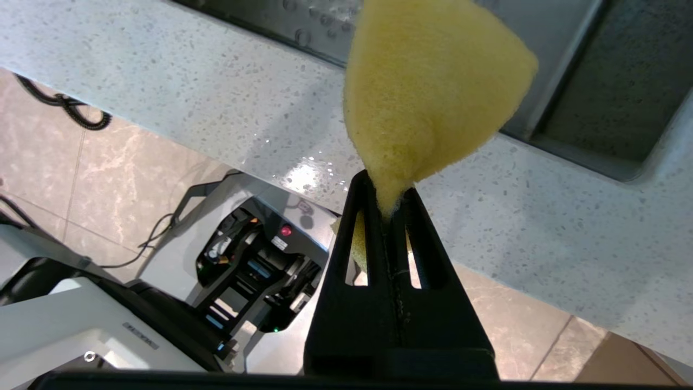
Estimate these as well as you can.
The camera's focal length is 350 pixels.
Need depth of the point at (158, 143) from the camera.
126.2 cm
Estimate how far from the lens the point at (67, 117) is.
129.7 cm
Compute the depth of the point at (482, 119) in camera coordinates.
11.1 cm
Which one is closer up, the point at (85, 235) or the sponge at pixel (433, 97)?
the sponge at pixel (433, 97)
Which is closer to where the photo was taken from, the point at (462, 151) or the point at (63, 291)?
the point at (462, 151)
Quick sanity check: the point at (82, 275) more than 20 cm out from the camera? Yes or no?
yes
